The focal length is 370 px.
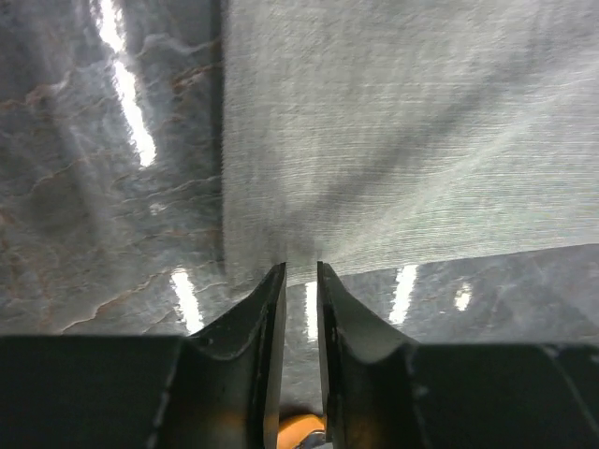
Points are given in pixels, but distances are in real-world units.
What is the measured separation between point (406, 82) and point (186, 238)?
0.10 m

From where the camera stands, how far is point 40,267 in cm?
13.2

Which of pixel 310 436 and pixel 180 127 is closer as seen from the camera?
pixel 180 127

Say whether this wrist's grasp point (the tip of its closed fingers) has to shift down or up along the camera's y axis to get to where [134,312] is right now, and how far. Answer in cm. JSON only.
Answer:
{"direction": "down", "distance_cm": 1.9}

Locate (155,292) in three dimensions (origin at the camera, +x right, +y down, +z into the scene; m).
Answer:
(-0.062, 0.028, 0.152)

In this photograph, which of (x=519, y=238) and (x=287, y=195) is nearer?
(x=287, y=195)

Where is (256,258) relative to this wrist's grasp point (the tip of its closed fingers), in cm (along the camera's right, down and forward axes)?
(-1.8, -0.5, 0.4)

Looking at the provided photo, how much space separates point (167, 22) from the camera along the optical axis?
0.317 ft

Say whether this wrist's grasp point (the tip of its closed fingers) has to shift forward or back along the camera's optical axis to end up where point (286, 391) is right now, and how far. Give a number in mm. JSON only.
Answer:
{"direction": "forward", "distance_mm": 74}

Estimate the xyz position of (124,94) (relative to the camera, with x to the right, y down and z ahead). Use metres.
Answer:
(-0.052, -0.038, 0.105)

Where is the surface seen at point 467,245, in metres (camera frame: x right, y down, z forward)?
(0.079, 0.009, 0.178)

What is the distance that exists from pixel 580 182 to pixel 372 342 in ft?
0.52

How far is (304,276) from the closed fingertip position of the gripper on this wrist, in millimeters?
17

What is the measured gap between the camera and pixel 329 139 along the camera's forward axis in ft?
0.42

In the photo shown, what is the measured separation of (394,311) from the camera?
20.0 centimetres

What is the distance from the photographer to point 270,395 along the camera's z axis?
8.2cm

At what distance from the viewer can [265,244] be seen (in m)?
0.15

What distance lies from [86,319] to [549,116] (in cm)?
20.5

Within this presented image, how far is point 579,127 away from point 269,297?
0.15 meters

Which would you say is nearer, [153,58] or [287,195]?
[153,58]

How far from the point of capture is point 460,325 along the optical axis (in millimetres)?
225

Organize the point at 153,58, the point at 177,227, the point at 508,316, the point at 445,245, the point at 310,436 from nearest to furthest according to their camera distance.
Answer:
the point at 153,58 < the point at 177,227 < the point at 445,245 < the point at 508,316 < the point at 310,436

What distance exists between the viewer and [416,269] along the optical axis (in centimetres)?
18.2

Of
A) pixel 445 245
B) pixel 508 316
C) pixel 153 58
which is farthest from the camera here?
pixel 508 316

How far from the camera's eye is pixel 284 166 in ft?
0.42

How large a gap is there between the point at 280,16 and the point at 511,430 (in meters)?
0.11

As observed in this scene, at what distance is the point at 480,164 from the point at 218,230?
0.11m
